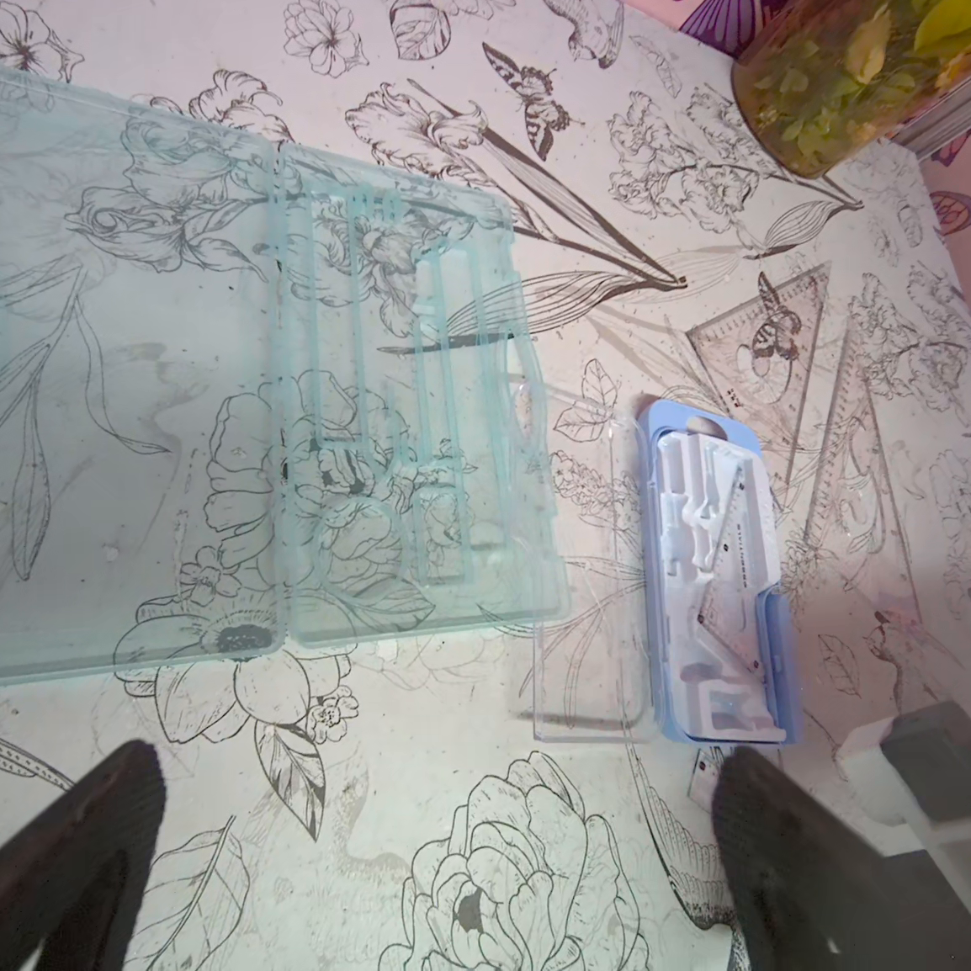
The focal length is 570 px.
Q1. Is the insert at 731,530 on the left or right of the gripper as seen in the photo?
A1. The answer is right.

Q2. Please estimate how far the insert at 731,530 lies ahead of the gripper tips along its pointing axis. Give it in meters.
A2. 0.254 m in the pointing direction.

